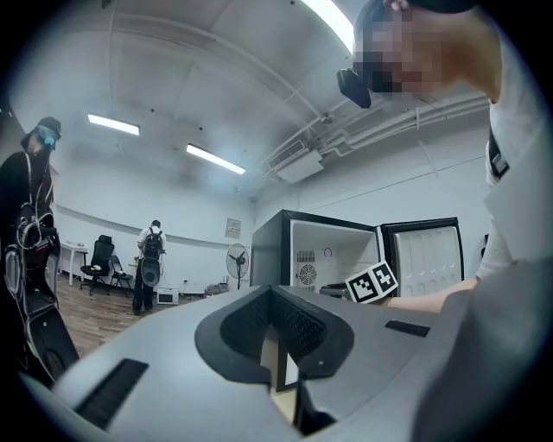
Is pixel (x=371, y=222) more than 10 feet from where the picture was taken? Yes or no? No
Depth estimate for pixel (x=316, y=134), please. Around 7.2 feet
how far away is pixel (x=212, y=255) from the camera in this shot Around 11.2 feet
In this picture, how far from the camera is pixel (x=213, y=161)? Around 7.4 feet
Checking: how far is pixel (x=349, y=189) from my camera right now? Around 7.4 feet
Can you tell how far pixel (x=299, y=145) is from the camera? Around 6.8 feet
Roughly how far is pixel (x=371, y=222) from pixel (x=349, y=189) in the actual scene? Around 2.5 feet
